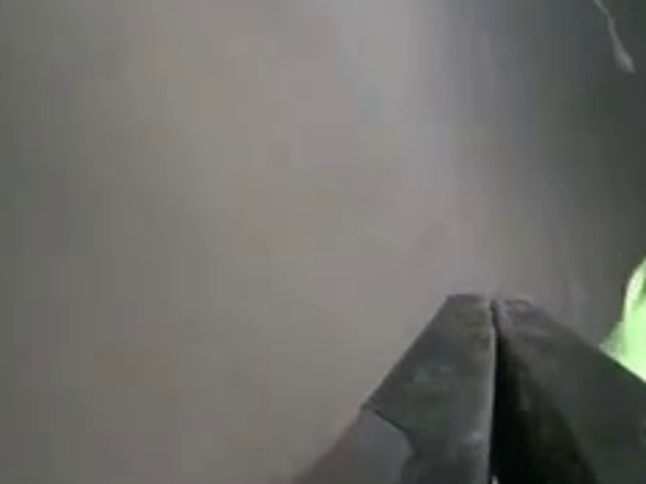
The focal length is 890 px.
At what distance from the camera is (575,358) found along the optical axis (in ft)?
0.274

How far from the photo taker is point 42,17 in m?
0.175

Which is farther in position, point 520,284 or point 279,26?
point 279,26

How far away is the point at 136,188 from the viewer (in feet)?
0.526

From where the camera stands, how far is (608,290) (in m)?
0.133

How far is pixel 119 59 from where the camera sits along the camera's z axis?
16.8 centimetres

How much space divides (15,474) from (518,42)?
10.9 cm

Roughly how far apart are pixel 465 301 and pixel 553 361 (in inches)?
0.80

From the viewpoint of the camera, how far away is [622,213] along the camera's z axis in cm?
13.5

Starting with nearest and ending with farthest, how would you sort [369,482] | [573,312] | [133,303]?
1. [369,482]
2. [573,312]
3. [133,303]

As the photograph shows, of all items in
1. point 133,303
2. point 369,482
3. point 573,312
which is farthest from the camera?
point 133,303

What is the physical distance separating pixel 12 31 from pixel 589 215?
0.115 metres

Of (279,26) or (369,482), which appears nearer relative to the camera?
(369,482)

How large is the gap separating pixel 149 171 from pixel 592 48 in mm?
79

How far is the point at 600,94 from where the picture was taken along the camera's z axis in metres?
0.141

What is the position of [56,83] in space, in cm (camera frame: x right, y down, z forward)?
(-4.9, -3.0, 17.0)

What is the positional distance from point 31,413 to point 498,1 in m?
0.105

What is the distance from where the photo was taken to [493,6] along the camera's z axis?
0.150 meters

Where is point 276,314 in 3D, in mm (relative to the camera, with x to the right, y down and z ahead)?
(-7, 12, 147)

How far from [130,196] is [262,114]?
0.089ft

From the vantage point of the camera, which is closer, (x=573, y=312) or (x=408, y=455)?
(x=408, y=455)

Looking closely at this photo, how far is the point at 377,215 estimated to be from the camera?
0.481 ft

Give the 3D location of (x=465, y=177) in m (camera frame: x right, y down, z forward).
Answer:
(0.024, -0.011, 0.144)
